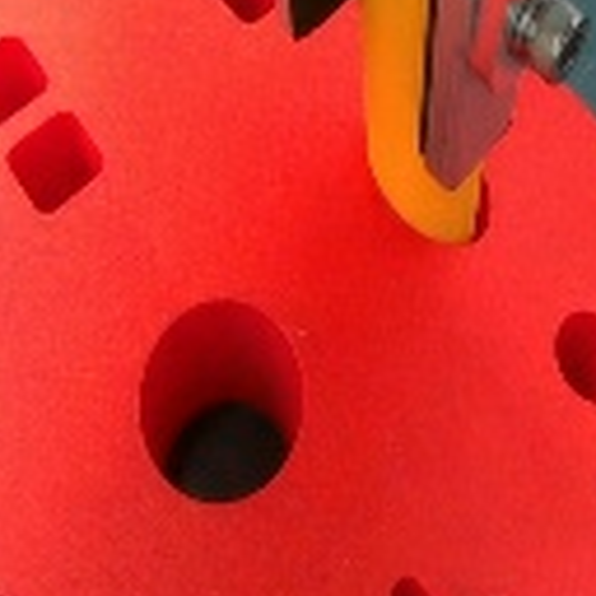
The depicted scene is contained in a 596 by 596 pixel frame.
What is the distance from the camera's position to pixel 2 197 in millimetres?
178

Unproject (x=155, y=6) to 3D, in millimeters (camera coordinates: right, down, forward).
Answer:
(-40, -61, 202)

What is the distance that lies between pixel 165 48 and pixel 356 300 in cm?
7.5

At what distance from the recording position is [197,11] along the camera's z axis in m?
0.20

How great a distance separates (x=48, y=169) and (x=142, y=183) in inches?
1.16

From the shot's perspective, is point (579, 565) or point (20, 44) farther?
point (20, 44)

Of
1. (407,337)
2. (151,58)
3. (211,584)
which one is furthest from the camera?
(151,58)

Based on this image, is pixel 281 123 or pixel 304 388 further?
pixel 281 123

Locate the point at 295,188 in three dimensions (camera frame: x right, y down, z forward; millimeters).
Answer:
(0, -21, 184)

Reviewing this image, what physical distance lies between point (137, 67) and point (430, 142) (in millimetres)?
94

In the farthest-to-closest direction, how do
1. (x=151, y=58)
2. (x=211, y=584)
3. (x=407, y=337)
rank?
(x=151, y=58) > (x=407, y=337) > (x=211, y=584)

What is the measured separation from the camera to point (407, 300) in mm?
176

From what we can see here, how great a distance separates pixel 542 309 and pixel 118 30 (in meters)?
0.12

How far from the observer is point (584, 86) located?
10.42 inches

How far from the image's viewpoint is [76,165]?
19.9 centimetres

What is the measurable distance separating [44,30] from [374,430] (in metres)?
0.12

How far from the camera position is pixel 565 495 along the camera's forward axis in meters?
0.16

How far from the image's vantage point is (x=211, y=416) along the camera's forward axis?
0.656ft

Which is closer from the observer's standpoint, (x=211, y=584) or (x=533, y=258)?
(x=211, y=584)

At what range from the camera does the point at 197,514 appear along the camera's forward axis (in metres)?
0.16

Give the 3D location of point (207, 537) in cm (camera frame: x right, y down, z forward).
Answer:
(-1.8, 3.6, 15.4)

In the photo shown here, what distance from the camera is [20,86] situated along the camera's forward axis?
0.20 m

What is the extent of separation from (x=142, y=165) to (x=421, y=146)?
0.08 m
